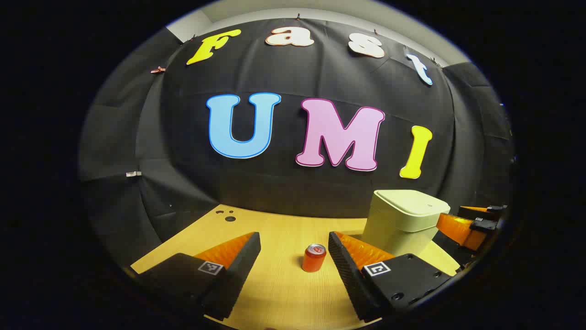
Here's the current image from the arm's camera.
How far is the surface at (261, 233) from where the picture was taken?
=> 54.6 centimetres.
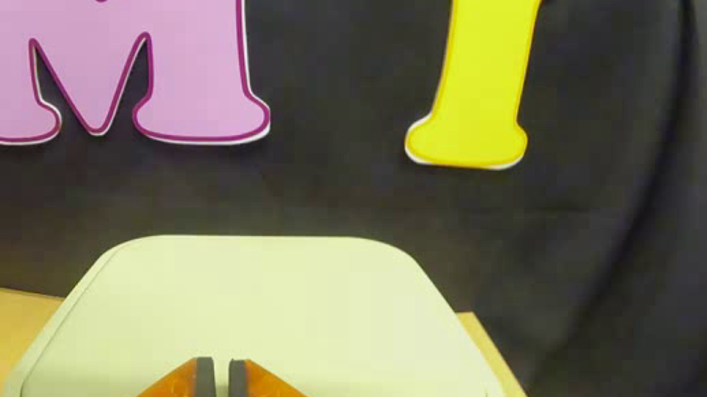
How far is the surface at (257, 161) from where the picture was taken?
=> 47.3 centimetres.
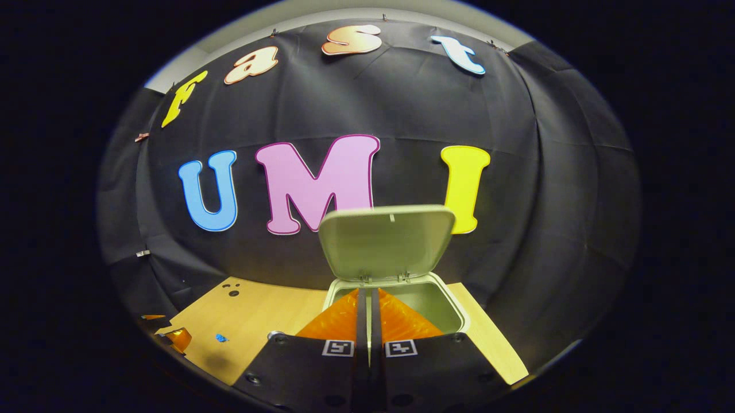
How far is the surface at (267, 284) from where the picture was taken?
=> 70.6 centimetres.
